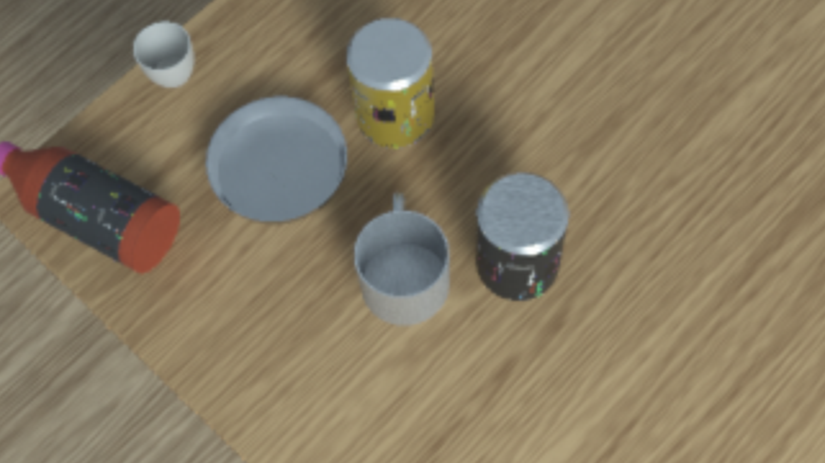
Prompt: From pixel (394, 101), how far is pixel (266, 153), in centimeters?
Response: Around 14.8 cm.

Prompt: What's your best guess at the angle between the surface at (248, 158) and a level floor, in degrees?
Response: Around 0°.

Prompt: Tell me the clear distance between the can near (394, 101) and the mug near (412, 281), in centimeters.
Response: Around 6.6 cm.

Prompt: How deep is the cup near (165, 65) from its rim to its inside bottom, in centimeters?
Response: Around 4.4 cm.

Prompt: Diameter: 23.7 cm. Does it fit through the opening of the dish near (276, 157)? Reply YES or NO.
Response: NO.

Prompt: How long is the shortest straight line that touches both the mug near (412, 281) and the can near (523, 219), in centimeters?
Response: Around 2.5 cm.

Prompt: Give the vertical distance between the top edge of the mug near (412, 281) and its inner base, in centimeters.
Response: Around 6.2 cm.

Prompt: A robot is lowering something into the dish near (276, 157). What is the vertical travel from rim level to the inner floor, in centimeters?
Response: Around 1.9 cm.

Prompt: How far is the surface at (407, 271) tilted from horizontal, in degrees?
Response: Around 0°.

